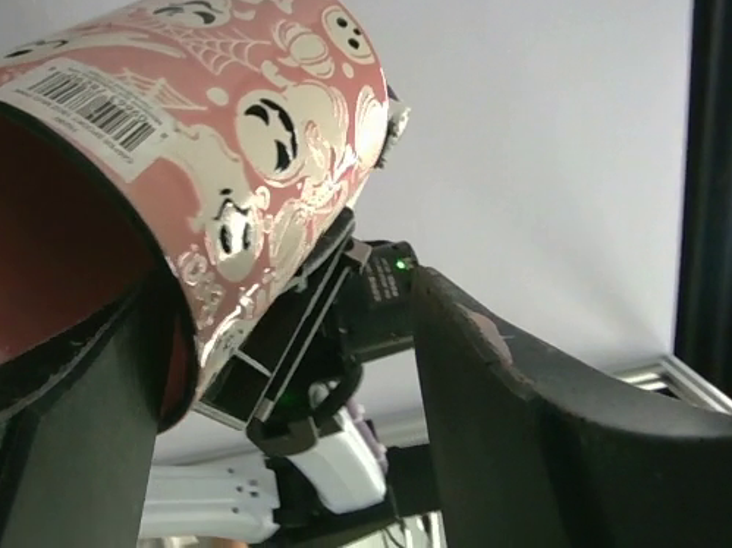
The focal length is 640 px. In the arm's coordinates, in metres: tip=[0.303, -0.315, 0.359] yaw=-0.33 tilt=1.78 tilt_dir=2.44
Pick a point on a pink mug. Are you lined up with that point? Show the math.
Pink mug: pixel (165, 138)
Where the gripper would land if it went straight down: (289, 277)
Error right in the picture: about -0.022 m
Error up in the picture: about -0.040 m, ignoring height (the point only appears above the landing spot because of the viewpoint)
Picture right, in the arm's axes = (cos(yaw), sin(yaw)) = (cos(-0.33), sin(-0.33)) = (0.946, -0.324)
Picture up, in the arm's axes = (-sin(yaw), cos(yaw)) = (0.324, 0.946)
Move = error right * picture right + error up * picture up = -0.022 * (0.946, -0.324) + (-0.040) * (0.324, 0.946) = (-0.034, -0.031) m
New position = tip + move = (0.303, -0.315) + (-0.034, -0.031) = (0.269, -0.346) m
Length of the move = sqrt((-0.034)^2 + (-0.031)^2) = 0.046 m
Lined up (within 0.02 m)? 0.046 >= 0.02, so no
